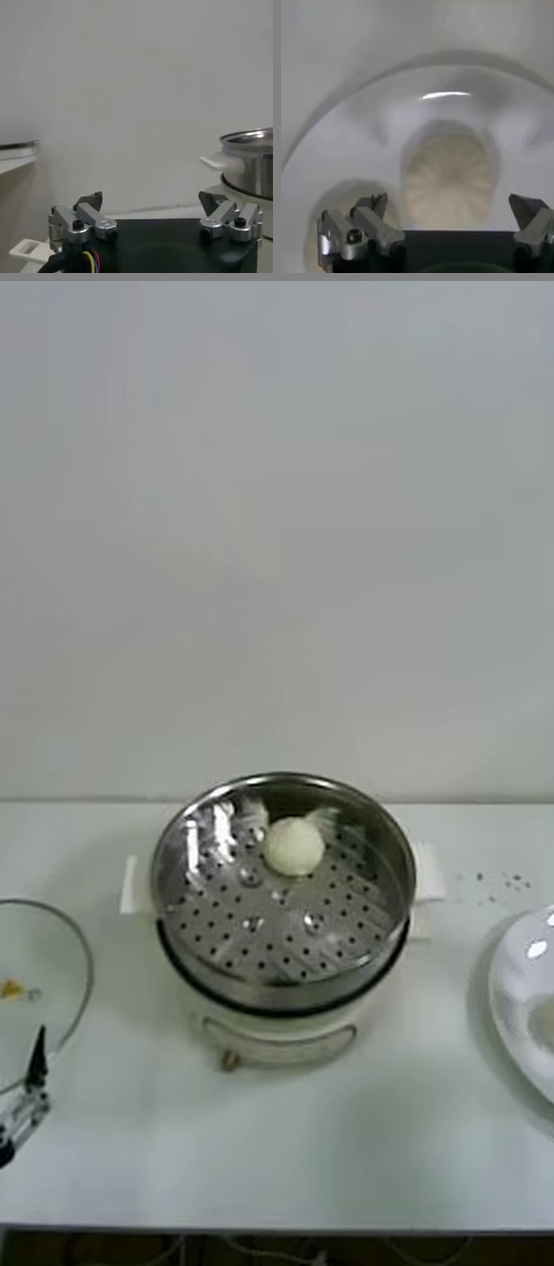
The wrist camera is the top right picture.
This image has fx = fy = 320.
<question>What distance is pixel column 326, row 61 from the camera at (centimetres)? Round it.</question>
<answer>roughly 30cm</answer>
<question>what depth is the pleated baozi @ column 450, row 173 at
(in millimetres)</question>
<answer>roughly 288mm</answer>
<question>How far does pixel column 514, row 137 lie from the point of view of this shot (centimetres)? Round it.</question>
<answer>roughly 28cm</answer>
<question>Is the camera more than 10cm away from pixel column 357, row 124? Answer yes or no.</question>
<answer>yes</answer>
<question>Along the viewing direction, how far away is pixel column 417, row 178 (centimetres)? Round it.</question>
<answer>roughly 29cm</answer>
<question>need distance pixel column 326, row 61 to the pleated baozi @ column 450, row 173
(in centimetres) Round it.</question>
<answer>roughly 16cm</answer>
